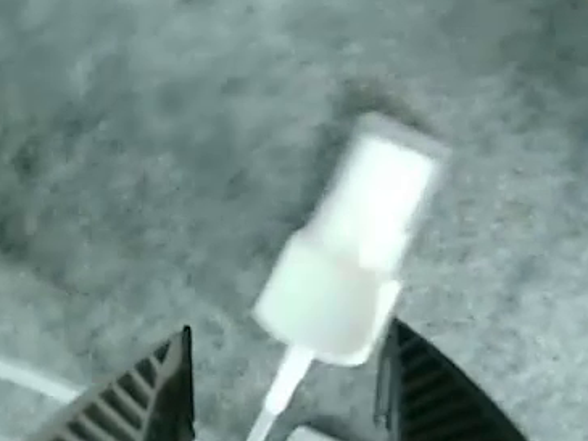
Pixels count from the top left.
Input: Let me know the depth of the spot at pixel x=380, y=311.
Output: About 142 mm
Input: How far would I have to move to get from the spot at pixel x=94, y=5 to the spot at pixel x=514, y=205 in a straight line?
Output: About 85 mm
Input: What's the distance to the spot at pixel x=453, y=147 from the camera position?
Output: About 136 mm
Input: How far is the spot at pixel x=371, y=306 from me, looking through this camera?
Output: About 140 mm
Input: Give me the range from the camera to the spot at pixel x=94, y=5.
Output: About 130 mm
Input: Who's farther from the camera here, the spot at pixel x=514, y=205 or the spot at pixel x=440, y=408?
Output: The spot at pixel x=514, y=205
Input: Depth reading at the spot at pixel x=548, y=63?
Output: About 131 mm
